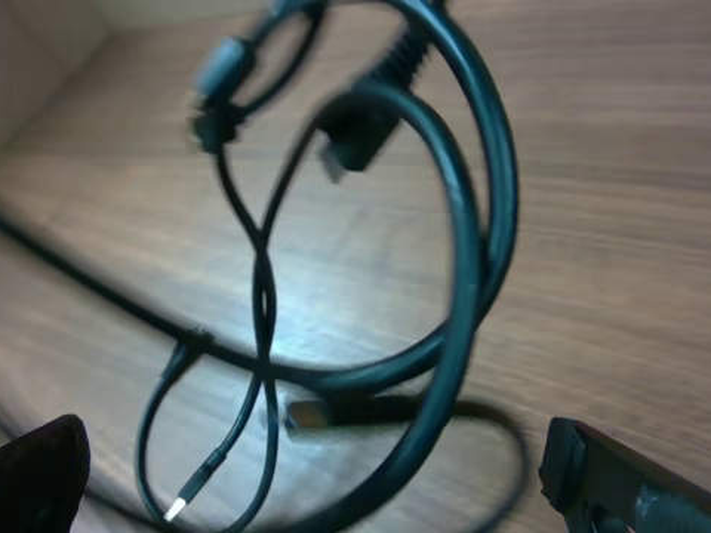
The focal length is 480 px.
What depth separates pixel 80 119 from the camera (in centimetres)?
63.4

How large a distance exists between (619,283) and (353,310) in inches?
6.21

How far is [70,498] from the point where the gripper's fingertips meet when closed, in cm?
4.7

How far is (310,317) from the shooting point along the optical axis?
1.087 ft

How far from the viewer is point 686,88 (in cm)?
33.7

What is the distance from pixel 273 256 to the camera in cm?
37.4

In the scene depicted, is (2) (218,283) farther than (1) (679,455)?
Yes

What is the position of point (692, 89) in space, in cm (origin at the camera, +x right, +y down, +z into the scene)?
(22.5, -11.9, 33.5)

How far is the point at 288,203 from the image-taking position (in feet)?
1.32

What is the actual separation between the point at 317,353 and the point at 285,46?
1.297 feet

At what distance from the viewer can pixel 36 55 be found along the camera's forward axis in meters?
0.69

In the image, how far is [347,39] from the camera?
0.52 metres

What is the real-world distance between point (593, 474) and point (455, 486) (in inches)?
7.17

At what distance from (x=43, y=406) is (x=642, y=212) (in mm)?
450

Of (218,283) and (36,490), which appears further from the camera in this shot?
(218,283)

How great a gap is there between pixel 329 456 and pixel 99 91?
64.0 cm

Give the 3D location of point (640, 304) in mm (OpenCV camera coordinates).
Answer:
(153, 20, 269)

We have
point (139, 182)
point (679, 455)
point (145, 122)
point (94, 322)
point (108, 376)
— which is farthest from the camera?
point (145, 122)

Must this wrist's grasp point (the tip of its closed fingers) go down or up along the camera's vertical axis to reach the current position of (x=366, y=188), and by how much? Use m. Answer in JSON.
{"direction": "up", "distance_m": 0.096}

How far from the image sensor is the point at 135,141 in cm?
54.9

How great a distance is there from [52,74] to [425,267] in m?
0.72

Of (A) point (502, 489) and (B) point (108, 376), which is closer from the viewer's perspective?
(A) point (502, 489)

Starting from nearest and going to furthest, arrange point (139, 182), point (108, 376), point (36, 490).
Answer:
point (36, 490) → point (108, 376) → point (139, 182)

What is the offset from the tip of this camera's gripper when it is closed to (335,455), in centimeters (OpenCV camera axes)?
(-0.5, 7.3, 18.0)

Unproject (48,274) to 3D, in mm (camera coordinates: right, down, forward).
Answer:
(-310, 8, 461)

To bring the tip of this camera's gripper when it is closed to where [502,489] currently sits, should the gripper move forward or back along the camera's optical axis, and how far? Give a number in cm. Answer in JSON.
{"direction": "forward", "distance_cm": 14.5}

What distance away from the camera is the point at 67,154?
0.59 meters
